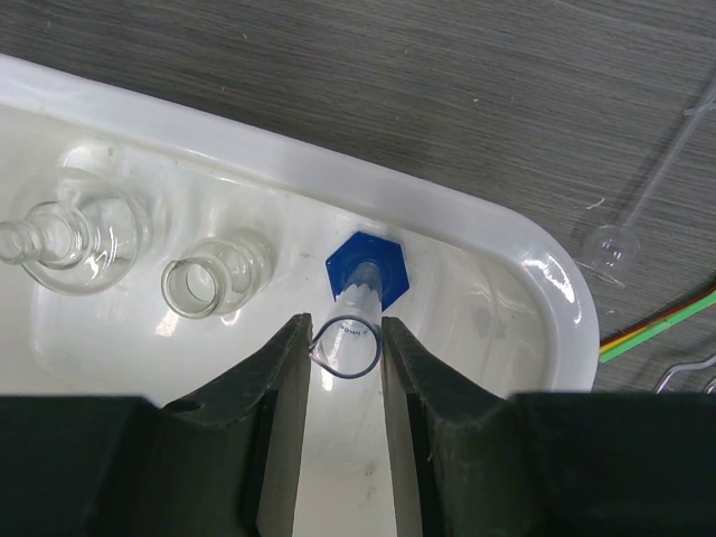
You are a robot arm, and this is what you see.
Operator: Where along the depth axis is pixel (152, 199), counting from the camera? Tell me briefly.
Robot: Somewhere near 30.9 centimeters.
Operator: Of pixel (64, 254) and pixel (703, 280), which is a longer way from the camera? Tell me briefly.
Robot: Pixel (703, 280) is farther.
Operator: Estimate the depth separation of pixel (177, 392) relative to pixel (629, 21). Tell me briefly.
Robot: My estimate is 7.1 centimeters.
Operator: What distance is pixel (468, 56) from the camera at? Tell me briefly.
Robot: That's 27.3 centimeters.
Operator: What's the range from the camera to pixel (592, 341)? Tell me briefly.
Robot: It's roughly 12.0 centimeters from the lens.
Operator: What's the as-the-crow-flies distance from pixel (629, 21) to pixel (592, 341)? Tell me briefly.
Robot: The distance is about 24.3 centimeters.
